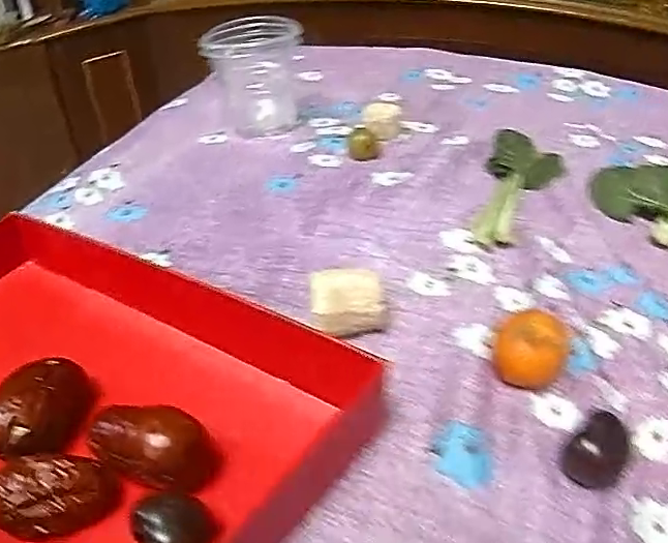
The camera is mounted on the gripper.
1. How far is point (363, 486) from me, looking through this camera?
Close to 21.7 cm.
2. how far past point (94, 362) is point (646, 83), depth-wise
The gap is 88.7 cm.
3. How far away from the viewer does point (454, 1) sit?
The camera is 118.9 cm from point (454, 1).
